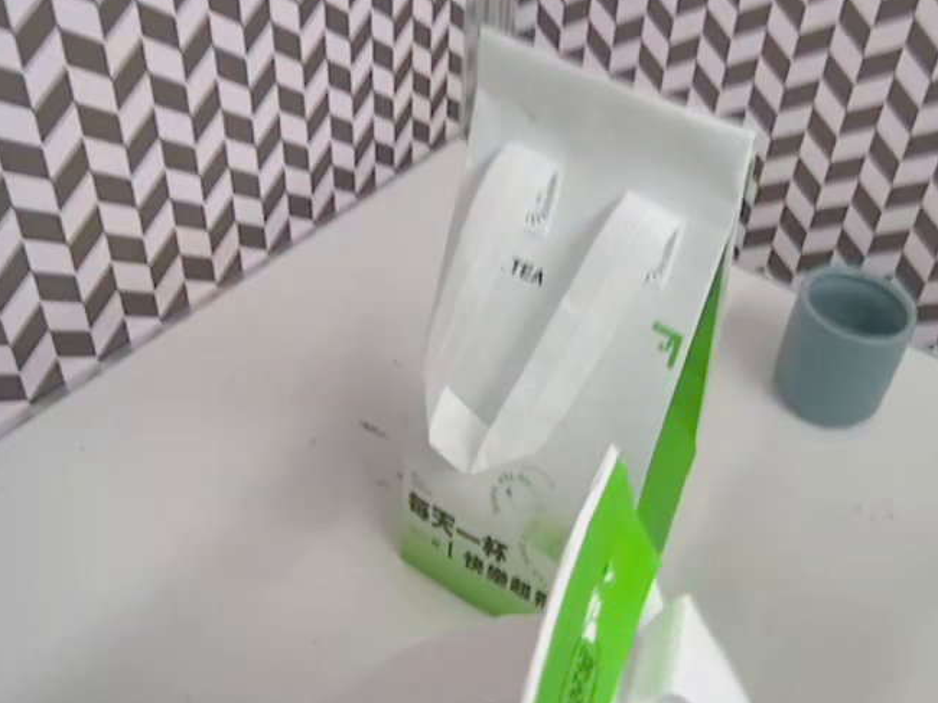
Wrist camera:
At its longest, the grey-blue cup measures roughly 10.0 centimeters.
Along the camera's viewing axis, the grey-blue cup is 63.9 centimeters out.
